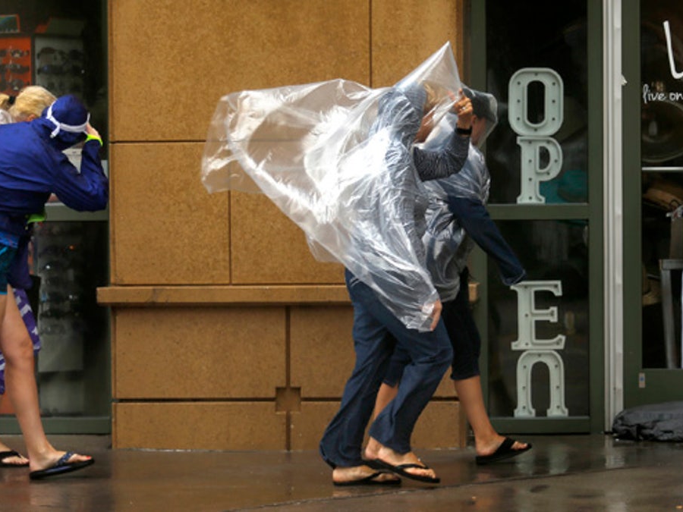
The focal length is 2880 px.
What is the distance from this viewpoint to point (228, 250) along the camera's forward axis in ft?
51.0

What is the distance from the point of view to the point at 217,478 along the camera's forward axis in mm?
13846

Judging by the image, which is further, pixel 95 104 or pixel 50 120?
pixel 95 104

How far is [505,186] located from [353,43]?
63.9 inches

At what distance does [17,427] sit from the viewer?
54.7 ft

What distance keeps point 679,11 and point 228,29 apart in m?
2.80

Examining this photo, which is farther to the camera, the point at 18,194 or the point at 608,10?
the point at 608,10

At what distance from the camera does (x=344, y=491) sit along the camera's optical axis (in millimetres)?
12845

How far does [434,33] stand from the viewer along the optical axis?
1545 centimetres

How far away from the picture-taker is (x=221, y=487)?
43.5ft

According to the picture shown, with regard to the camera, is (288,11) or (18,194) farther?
(288,11)

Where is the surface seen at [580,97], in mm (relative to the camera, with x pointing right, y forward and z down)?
(1377, 16564, -912)

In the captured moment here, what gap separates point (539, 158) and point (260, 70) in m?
1.95

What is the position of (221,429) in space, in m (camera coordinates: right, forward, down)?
(-0.65, 15.61, 0.94)

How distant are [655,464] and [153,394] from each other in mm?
2962

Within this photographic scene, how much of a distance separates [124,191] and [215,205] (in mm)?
506

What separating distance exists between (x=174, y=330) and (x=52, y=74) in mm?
2159

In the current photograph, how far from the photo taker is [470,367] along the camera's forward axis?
46.5ft

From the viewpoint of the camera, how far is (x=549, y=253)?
16.5m

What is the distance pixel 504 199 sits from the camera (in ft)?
54.5

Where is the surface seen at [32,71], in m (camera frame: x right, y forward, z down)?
(-1.83, 17.00, -1.09)
